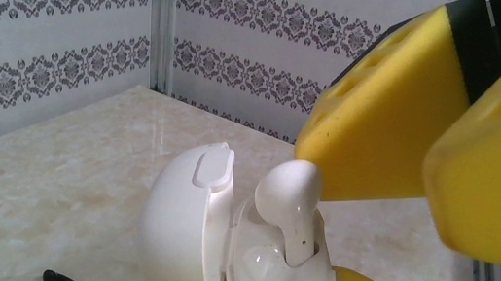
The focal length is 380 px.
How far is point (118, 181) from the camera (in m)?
0.546
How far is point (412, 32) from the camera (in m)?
0.105
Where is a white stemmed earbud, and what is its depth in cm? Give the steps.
Pixel: (287, 193)
Opposite edges: (260, 213), (314, 213)
Size in pixels = 314 − 260 = 54 px
Real size ≈ 1.1 cm
Distance from the camera = focal length × real size ÷ size in pixels = 380 × 1.1 ÷ 54 = 7.7 cm
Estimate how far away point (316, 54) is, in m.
0.726
